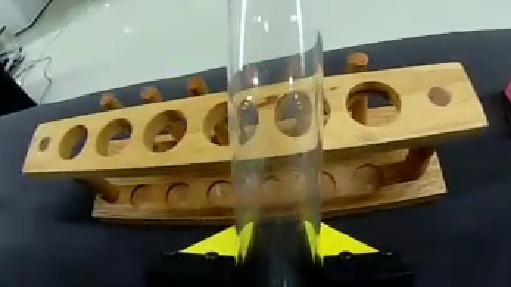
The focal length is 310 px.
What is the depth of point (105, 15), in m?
2.031
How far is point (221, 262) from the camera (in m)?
0.076
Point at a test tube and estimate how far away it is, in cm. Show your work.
Pixel: (276, 77)
Edge pixels: (233, 156), (320, 156)
Size in the image = 320 - 233 = 87 px
Physical size ≈ 2.6 cm
Depth = focal length × physical size / size in the image = 310 × 2.6 / 87 = 9.3 cm
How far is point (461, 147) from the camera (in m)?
0.188
